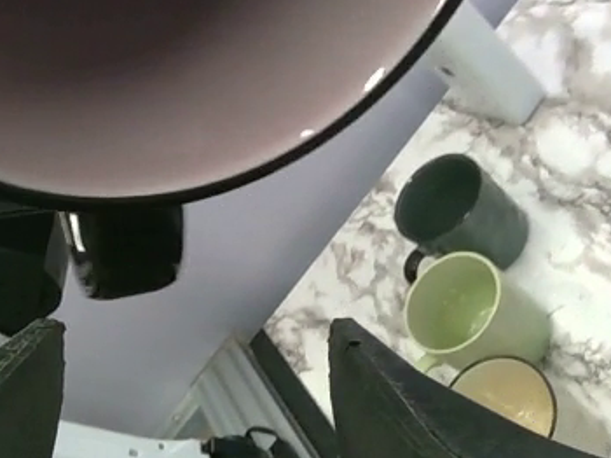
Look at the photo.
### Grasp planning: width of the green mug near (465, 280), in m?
0.104m

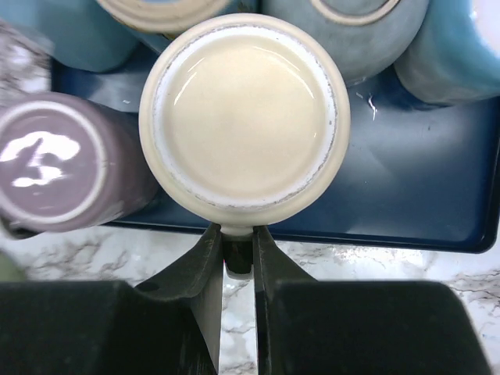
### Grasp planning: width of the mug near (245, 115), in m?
0.077m

